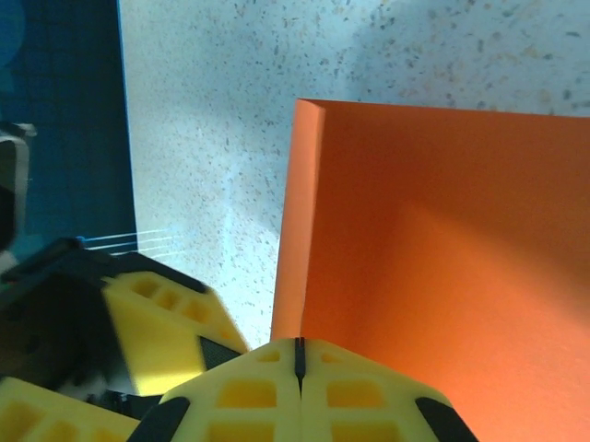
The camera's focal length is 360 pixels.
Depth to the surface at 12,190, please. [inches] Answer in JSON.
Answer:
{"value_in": 4.5}
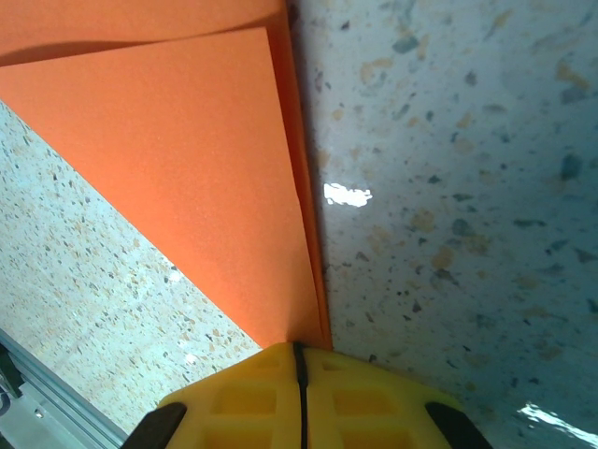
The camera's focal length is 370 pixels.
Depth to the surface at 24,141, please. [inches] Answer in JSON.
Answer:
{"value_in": 4.8}
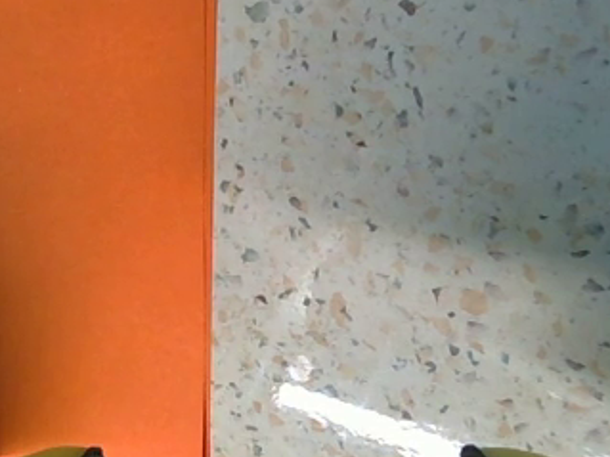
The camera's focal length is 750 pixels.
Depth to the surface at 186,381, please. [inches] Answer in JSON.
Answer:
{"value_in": 6.0}
